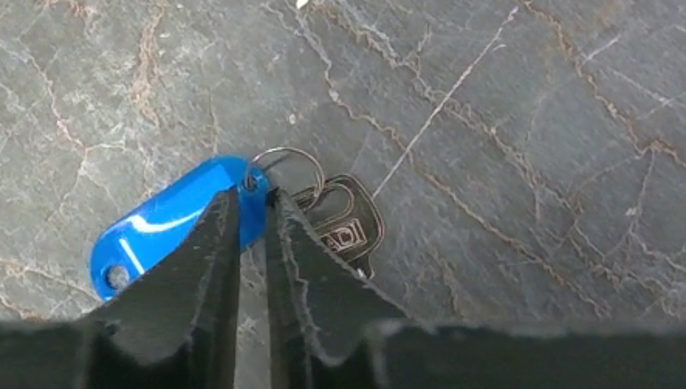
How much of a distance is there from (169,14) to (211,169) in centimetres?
4.0

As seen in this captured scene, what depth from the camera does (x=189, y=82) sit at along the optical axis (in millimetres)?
158

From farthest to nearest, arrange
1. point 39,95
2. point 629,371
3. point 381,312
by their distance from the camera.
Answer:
1. point 39,95
2. point 381,312
3. point 629,371

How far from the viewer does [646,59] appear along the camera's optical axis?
164 mm

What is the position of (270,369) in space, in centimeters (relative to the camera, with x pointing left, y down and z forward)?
(1.7, 3.8, 15.0)

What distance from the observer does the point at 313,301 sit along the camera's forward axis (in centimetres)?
8.7

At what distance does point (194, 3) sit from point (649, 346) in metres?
0.143

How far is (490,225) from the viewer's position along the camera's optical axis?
16.3 centimetres

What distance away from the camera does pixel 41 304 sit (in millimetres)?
158

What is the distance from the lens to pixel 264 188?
0.156 metres

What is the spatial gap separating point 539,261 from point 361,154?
0.048 meters

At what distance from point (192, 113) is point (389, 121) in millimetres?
47

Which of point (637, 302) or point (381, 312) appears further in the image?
point (637, 302)

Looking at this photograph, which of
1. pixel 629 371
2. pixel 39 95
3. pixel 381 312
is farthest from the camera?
pixel 39 95

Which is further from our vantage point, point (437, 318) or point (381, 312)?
point (437, 318)

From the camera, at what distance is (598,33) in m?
0.163

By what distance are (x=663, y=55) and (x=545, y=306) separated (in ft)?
0.212

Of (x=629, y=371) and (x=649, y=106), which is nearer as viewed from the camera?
(x=629, y=371)

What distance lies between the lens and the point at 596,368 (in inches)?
1.35

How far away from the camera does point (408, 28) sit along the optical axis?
0.161m

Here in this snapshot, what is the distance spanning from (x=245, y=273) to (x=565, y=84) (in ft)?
0.288

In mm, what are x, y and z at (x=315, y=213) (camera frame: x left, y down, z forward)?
(7, 4, 161)

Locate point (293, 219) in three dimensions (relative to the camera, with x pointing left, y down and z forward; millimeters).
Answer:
(10, 4, 124)
